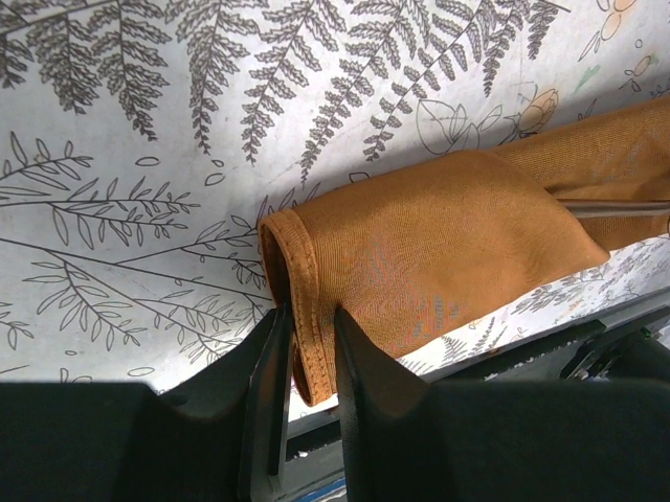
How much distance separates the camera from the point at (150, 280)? Approximately 11.8 cm
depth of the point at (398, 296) Approximately 14.9 cm
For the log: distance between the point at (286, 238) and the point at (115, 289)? Approximately 4.6 cm
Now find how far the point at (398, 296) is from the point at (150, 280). Approximately 7.7 cm
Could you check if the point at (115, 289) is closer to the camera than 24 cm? Yes
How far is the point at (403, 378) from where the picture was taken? Approximately 8.6 cm
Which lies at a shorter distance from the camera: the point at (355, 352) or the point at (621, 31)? The point at (355, 352)
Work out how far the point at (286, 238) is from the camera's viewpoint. Approximately 11.9 cm
